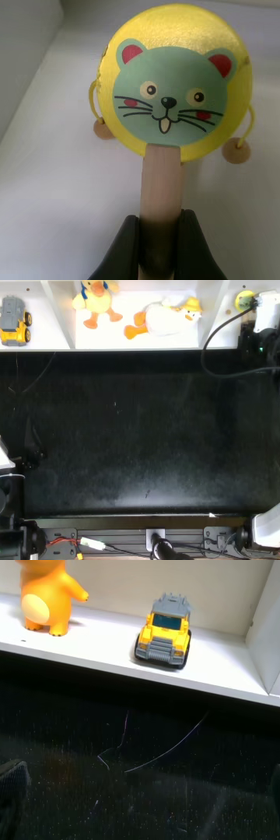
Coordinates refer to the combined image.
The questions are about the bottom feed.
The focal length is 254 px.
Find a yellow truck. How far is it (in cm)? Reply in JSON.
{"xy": [165, 632], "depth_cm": 28.3}
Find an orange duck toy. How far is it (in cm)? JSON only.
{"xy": [46, 595], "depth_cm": 30.8}
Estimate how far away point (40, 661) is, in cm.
48.0
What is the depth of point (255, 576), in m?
0.381
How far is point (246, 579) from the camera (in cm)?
38.5
